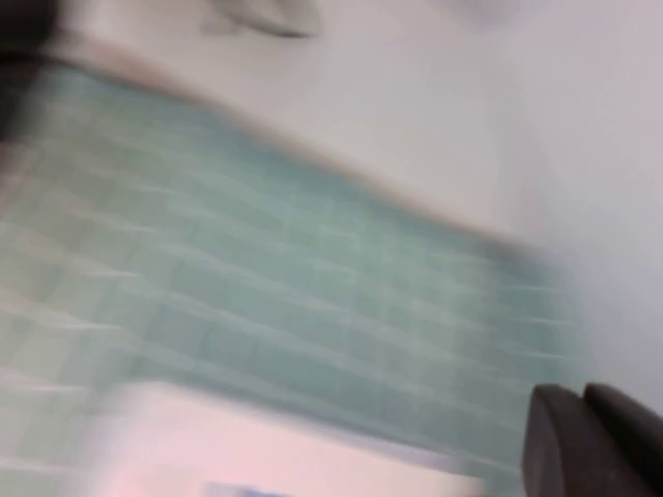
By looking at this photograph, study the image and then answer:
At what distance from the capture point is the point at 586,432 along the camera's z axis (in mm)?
93

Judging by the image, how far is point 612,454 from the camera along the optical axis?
8.9 cm

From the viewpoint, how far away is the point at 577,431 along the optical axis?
0.09 m

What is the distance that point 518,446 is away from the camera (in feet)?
1.70

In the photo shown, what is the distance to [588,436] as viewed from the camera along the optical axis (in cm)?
9.2

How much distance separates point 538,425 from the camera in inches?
4.25
